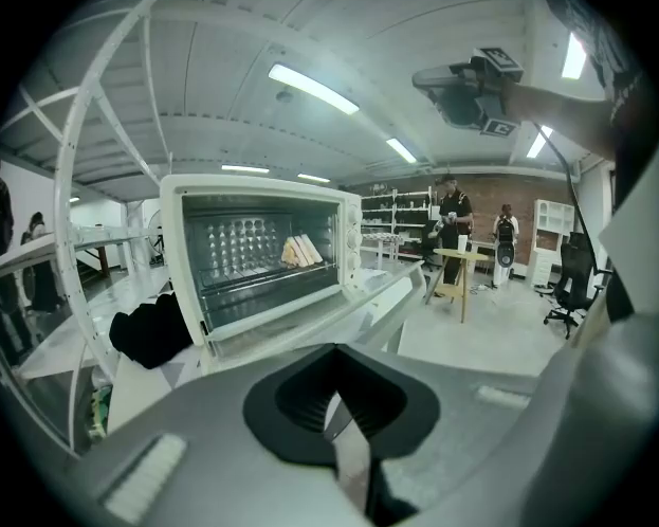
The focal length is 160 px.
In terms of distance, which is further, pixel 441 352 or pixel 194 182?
pixel 441 352

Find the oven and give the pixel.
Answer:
(259, 258)

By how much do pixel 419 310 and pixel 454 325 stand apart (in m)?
0.44

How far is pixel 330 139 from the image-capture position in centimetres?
297.5

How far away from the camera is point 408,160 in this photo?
297.8 cm

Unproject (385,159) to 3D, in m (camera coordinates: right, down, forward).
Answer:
(1.561, -2.942, 3.852)

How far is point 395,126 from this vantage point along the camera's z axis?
2293 mm

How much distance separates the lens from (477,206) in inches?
117.52

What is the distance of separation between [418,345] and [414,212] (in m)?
3.78

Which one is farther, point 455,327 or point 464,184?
point 464,184

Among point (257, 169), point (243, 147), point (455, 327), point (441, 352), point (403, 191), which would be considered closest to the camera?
point (441, 352)

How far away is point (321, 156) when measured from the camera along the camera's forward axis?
384.6cm

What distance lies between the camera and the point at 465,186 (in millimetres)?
3086

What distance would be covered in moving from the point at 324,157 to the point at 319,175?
37.04 inches

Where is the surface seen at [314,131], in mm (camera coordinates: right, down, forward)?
(-313, -2676, 2678)

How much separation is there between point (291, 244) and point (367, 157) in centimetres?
459.9

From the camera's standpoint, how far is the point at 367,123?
2321 millimetres

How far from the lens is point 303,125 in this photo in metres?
2.45
